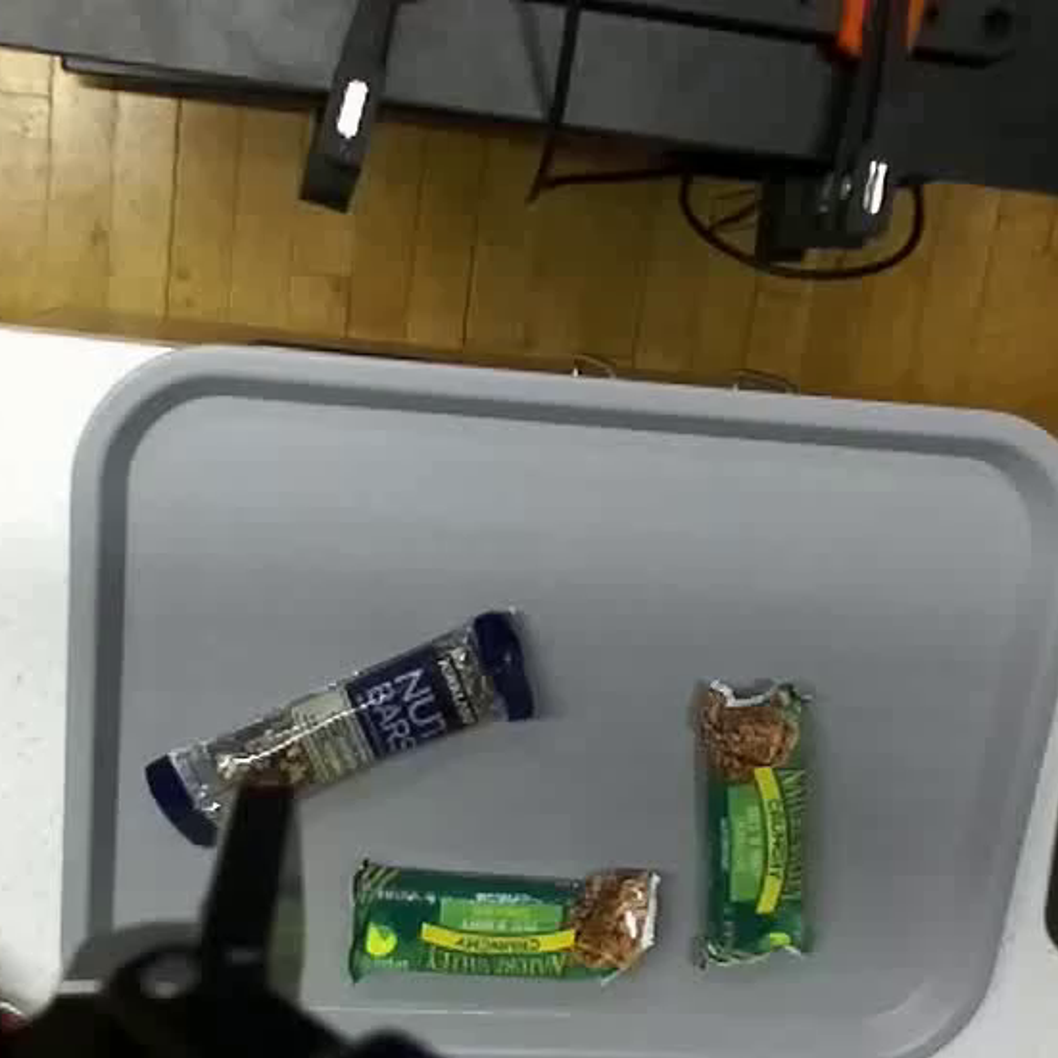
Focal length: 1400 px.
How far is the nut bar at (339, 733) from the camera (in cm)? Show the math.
True span: about 16.3 cm
Edge pixels: (159, 809), (524, 657)
Apparent span = sqrt((524 - 159)^2 + (809 - 657)^2) = 395 px
Depth = focal length * true span / apparent span = 1400 * 16.3 / 395 = 57.8 cm
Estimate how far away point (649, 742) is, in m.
0.603
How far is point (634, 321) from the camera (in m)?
1.434
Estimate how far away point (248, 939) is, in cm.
12.0
